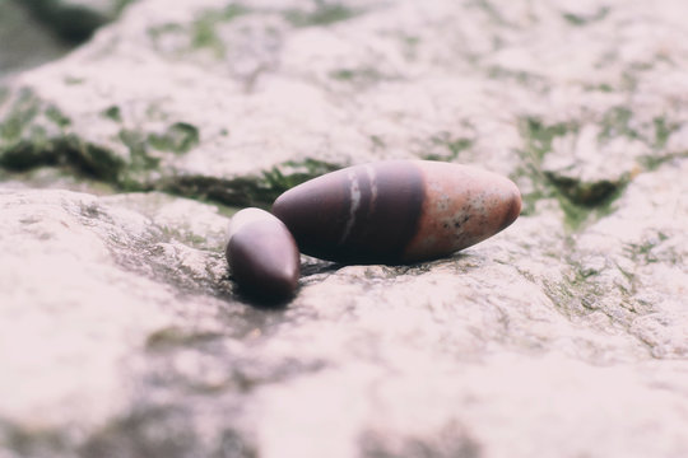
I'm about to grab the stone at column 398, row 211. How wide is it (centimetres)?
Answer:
3.0
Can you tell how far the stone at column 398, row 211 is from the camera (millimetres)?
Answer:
236
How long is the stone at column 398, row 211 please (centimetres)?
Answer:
7.2
